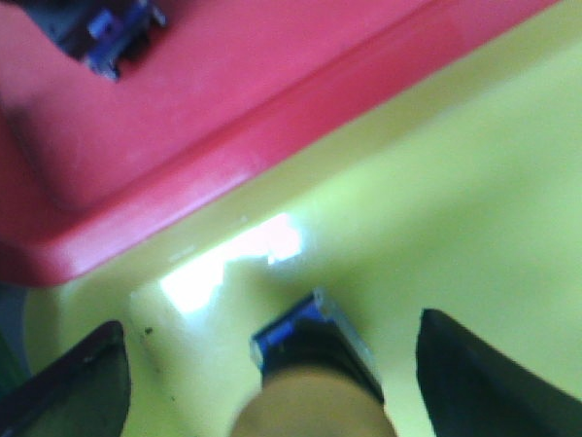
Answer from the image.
Retreating from the yellow tray @ (440, 201): gripper down or up in the image?
down
which direction does the red tray @ (80, 163) need to be dragged to reach the yellow tray @ (440, 201), right or left?
right
Which vertical direction in image space increases the gripper's clearance from the red tray @ (80, 163)?
down
Looking at this image, if the gripper moves 0.15 metres forward, will the fingertips travel beyond the yellow tray @ (440, 201)? True or false?
True.
